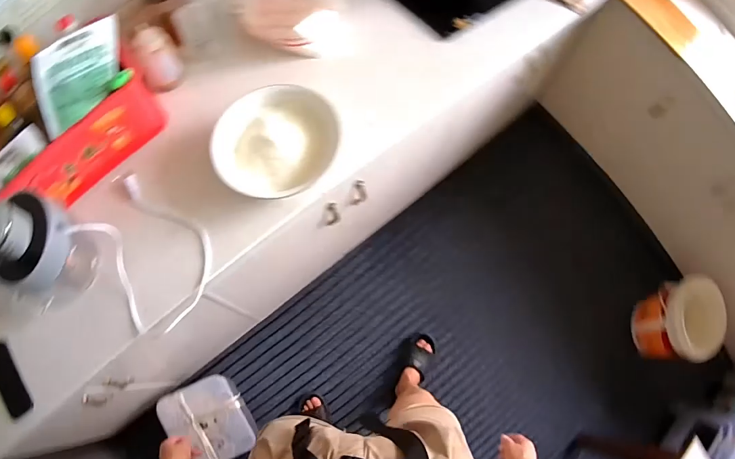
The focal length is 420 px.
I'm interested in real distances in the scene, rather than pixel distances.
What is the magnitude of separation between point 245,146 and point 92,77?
0.982 feet

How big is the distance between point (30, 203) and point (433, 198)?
1265 mm

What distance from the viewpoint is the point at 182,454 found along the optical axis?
0.580 m

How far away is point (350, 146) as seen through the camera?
0.790m

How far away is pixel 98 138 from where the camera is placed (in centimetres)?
63.0

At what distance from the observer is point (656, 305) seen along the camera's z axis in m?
1.286

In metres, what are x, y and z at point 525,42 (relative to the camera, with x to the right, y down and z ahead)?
(0.415, -0.481, 0.946)

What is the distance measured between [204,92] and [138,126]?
0.154 meters

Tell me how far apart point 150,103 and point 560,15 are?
1055 millimetres

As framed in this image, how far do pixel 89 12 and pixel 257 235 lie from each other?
574 mm

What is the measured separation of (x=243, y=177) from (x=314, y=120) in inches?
6.11

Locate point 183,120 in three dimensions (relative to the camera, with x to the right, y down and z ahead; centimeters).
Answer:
(-35.8, -21.6, 74.3)

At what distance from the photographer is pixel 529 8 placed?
0.930 meters

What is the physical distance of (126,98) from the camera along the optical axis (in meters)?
0.638

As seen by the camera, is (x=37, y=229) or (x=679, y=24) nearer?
(x=37, y=229)

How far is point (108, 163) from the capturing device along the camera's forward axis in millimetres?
681

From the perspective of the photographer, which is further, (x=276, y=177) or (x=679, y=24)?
(x=679, y=24)

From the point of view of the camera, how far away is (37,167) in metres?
0.562

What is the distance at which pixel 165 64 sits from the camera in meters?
0.709

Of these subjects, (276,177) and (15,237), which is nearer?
(15,237)

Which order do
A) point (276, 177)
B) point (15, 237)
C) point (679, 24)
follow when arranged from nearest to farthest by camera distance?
point (15, 237)
point (276, 177)
point (679, 24)

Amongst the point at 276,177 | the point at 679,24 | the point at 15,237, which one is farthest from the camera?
the point at 679,24

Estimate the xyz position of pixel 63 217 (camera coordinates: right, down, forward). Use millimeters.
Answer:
(-496, -21, 550)
